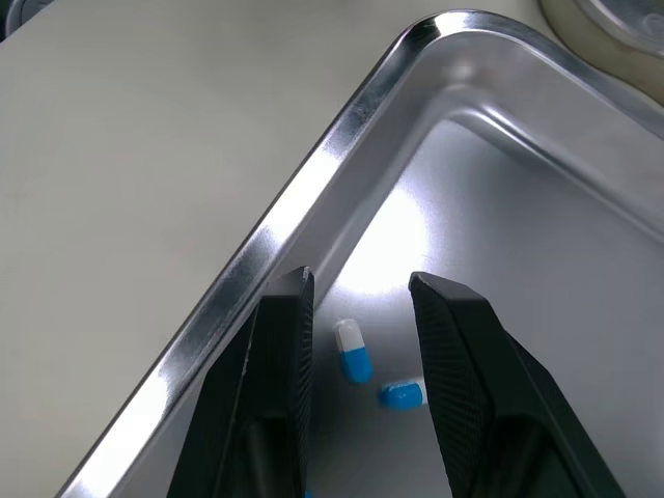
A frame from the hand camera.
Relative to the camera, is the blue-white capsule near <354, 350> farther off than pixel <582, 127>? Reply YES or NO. NO
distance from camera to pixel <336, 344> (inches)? Somewhere near 5.4 in.
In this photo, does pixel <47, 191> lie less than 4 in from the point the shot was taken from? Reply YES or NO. NO
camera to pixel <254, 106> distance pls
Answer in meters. 0.153 m from the camera.
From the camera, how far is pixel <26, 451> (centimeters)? Approximately 11.5 cm.
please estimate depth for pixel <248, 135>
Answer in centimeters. 15.0 cm.
